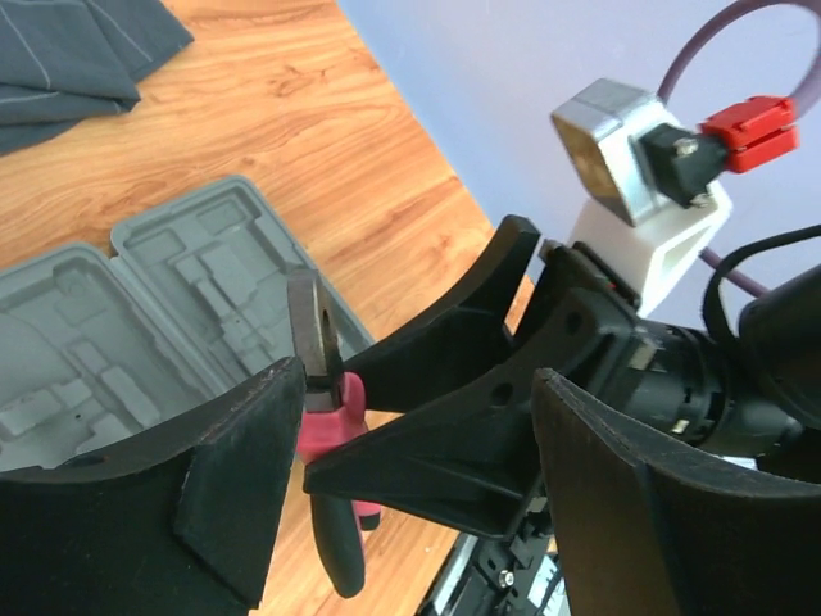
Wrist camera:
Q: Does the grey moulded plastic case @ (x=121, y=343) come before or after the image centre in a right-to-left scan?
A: After.
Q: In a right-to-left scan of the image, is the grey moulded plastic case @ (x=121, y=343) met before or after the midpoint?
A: After.
